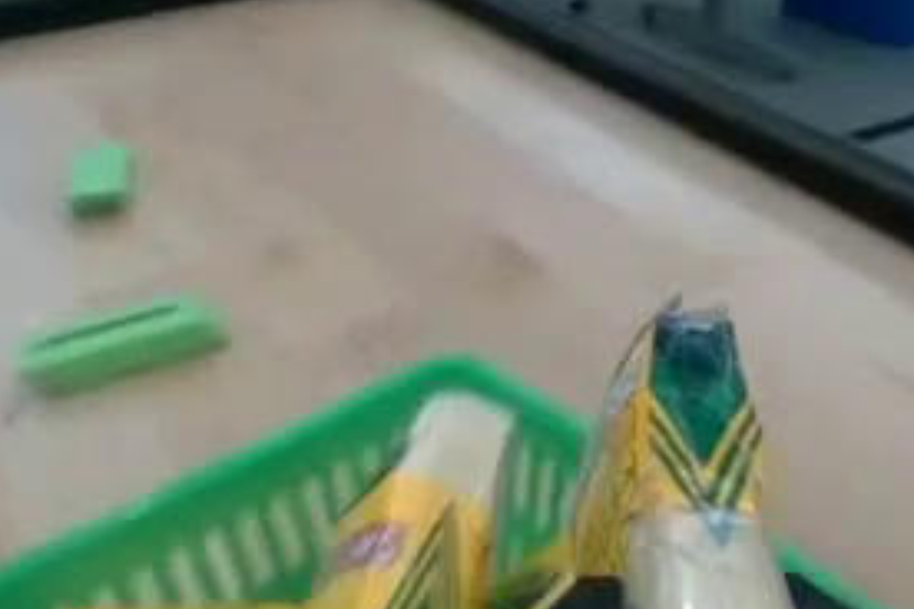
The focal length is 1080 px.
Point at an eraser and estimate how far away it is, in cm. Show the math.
Pixel: (107, 345)
Endpoints: (21, 373), (218, 314)
Span in the image = √((218 − 21)² + (373 − 314)²) = 206 px
Actual span ≈ 5.7 cm
Distance = focal length × actual span / span in the image = 1080 × 5.7 / 206 = 29.9 cm
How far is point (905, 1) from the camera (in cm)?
304.1
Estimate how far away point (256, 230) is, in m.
0.397
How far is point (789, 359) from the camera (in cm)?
32.6
